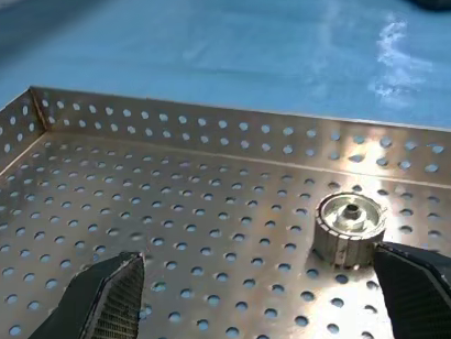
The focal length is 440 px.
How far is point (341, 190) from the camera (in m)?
0.269
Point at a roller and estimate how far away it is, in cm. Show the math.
Pixel: (349, 228)
Edge pixels: (343, 267), (355, 192)
Size in pixels = √((355 - 343)² + (267 - 192)²) = 76 px
True size ≈ 4.0 cm
Depth = focal length × true size / size in pixels = 440 × 4.0 / 76 = 23.2 cm
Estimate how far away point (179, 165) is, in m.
0.298
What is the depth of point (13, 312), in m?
0.217
